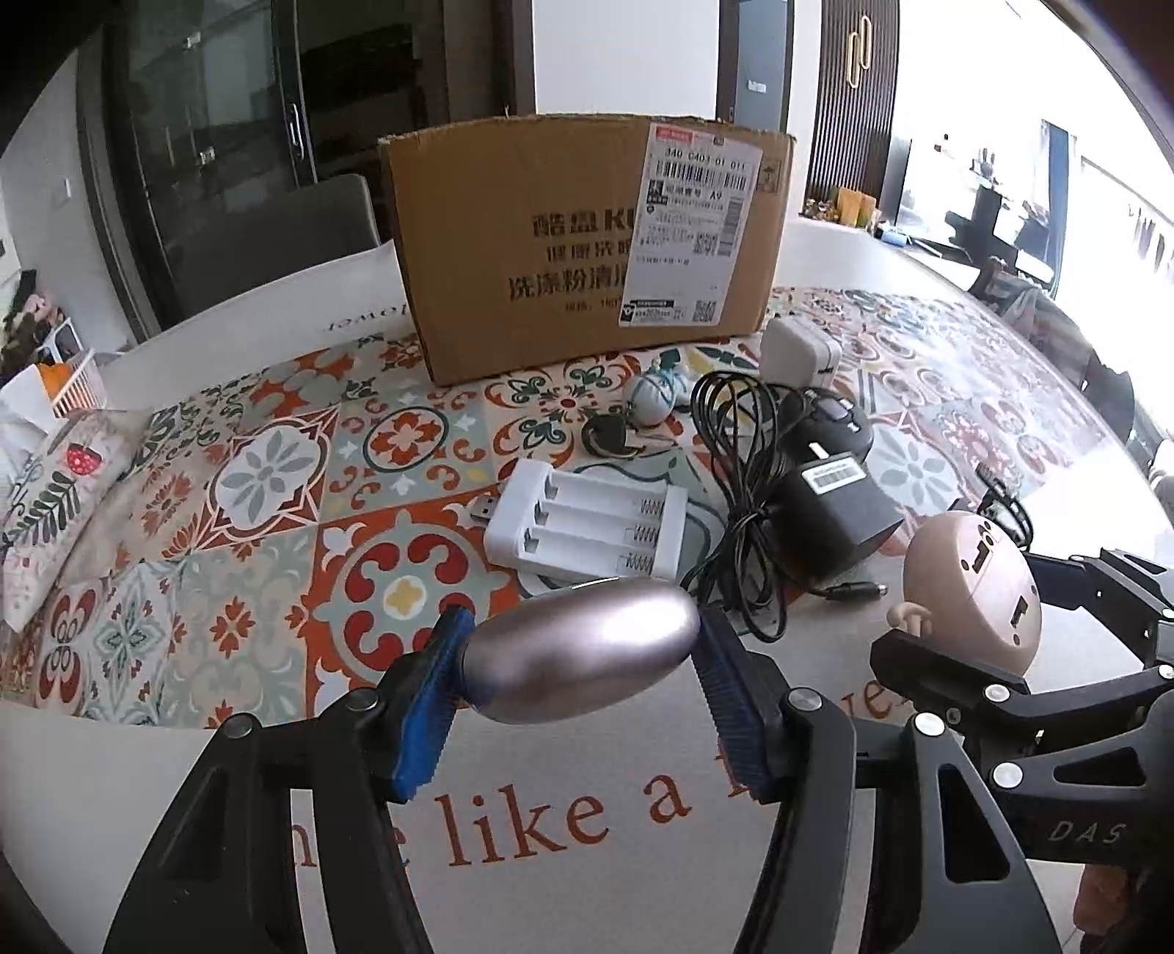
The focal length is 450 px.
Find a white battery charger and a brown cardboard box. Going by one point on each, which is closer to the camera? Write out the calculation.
White battery charger: pixel (587, 525), depth ≈ 18.6 cm
Brown cardboard box: pixel (587, 235), depth ≈ 20.8 cm
Comparison: 18.6 < 20.8
Answer: white battery charger
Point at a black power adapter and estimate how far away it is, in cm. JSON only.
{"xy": [837, 505], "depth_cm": 15.7}
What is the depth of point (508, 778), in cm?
12.6
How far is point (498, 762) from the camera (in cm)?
12.9
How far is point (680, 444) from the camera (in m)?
0.225
